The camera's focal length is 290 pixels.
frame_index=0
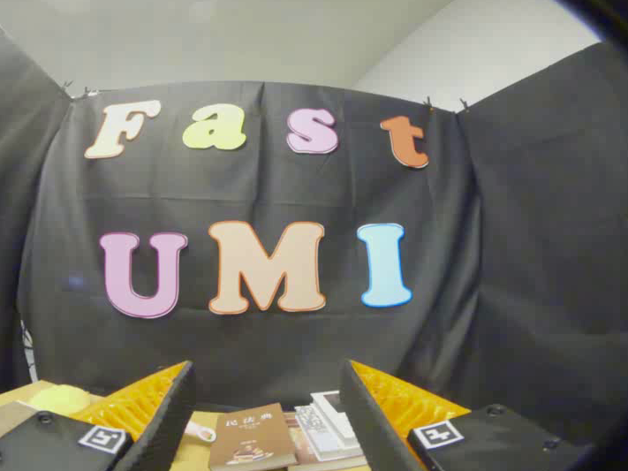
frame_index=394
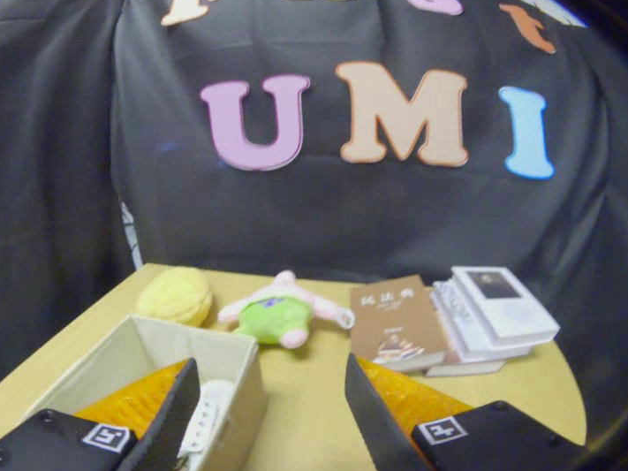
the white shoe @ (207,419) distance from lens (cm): 32.5
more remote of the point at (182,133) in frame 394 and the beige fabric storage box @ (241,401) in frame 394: point at (182,133) in frame 394
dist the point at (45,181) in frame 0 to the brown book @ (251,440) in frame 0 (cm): 124.0
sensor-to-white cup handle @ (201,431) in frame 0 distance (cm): 44.8
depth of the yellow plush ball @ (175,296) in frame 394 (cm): 53.0
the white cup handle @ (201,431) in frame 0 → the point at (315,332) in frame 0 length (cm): 50.1
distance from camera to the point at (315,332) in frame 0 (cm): 87.0
